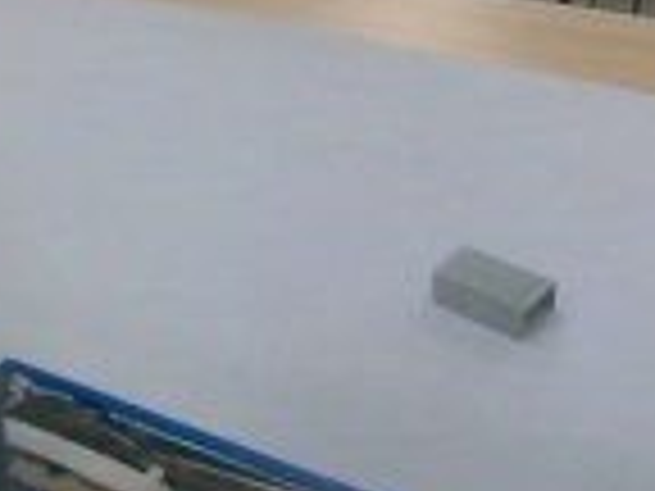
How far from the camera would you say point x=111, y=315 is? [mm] Roughly 223mm from the viewpoint.
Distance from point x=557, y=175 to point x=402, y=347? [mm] ~78mm
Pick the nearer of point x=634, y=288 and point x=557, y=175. That's point x=634, y=288.
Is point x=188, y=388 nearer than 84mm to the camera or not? Nope
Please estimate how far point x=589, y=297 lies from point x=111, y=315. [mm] About 106mm, straight-line.
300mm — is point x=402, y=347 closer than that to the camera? Yep
